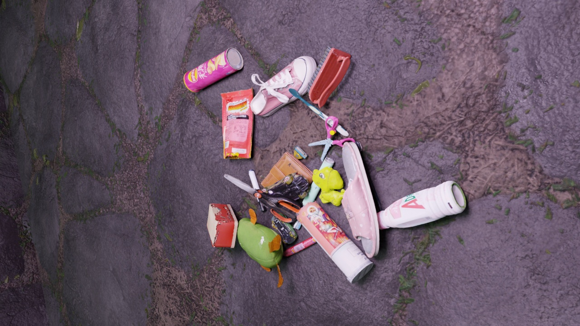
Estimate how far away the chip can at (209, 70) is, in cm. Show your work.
Opposite edges: (184, 84), (241, 55)
Actual span across the line of sight ≈ 19.9 cm
Span in pixels = √((241 − 184)² + (84 − 55)²) = 64 px
Focal length ≈ 420 px
Depth = focal length × actual span / span in pixels = 420 × 19.9 / 64 = 130.6 cm
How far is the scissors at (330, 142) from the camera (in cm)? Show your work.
Opposite edges: (308, 145), (338, 121)
Actual span across the line of sight ≈ 9.6 cm
Span in pixels = √((338 − 308)² + (145 − 121)²) = 38 px
Depth = focal length × actual span / span in pixels = 420 × 9.6 / 38 = 106.1 cm
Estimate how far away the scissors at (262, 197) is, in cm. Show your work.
Opposite edges: (223, 176), (301, 206)
Actual span across the line of sight ≈ 21.7 cm
Span in pixels = √((301 − 223)² + (206 − 176)²) = 84 px
Depth = focal length × actual span / span in pixels = 420 × 21.7 / 84 = 108.5 cm
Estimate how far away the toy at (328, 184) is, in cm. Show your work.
Opposite edges: (322, 168), (338, 206)
Actual span across the line of sight ≈ 10.3 cm
Span in pixels = √((338 − 322)² + (206 − 168)²) = 41 px
Depth = focal length × actual span / span in pixels = 420 × 10.3 / 41 = 105.5 cm
